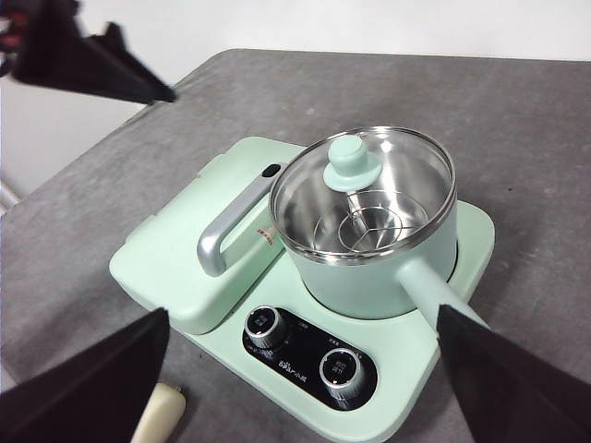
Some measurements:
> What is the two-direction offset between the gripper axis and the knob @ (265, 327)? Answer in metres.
0.033 to the left, 0.147 down
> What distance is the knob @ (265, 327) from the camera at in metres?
0.364
